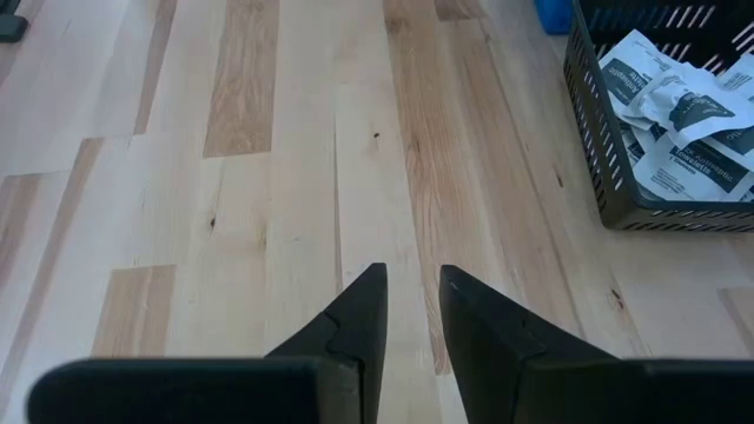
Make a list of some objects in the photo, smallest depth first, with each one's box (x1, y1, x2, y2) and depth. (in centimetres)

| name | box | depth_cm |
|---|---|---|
| white packet | [626, 64, 754, 148] | 20.6 |
| white packet | [634, 133, 754, 201] | 21.3 |
| white packet | [631, 122, 667, 152] | 22.6 |
| white packet | [620, 122, 644, 168] | 23.0 |
| white packet | [600, 29, 675, 130] | 23.5 |
| black plastic basket | [564, 0, 754, 232] | 24.2 |

